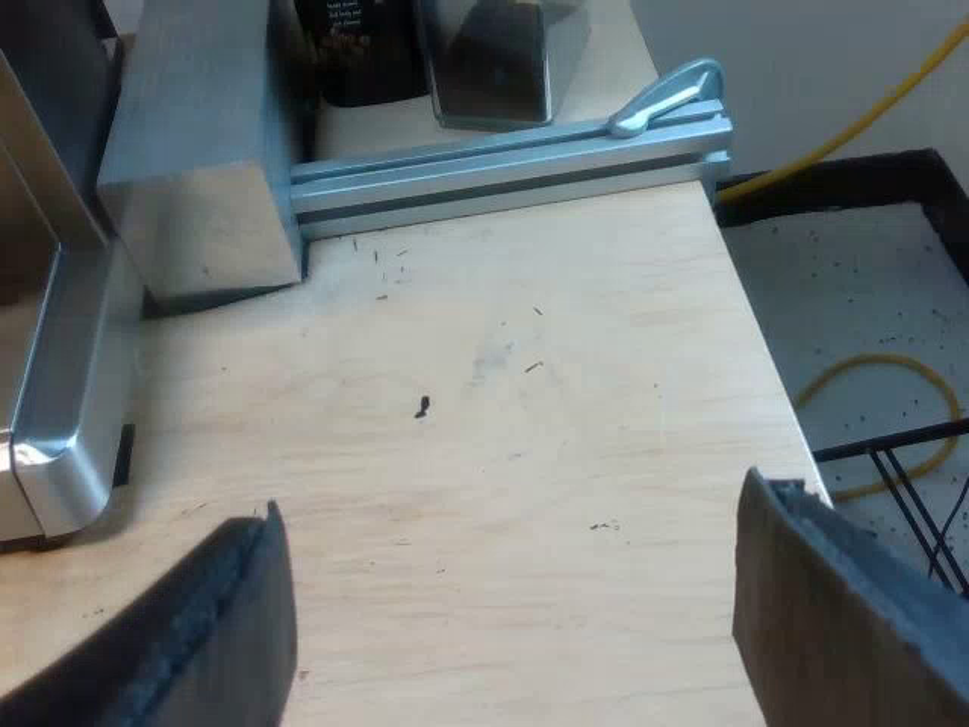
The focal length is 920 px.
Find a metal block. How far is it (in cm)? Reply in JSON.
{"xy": [197, 167], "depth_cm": 43.7}
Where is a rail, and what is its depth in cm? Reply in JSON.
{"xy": [507, 159], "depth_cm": 50.1}
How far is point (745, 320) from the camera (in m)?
0.449
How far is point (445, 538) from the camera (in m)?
0.388
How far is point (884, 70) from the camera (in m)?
1.351
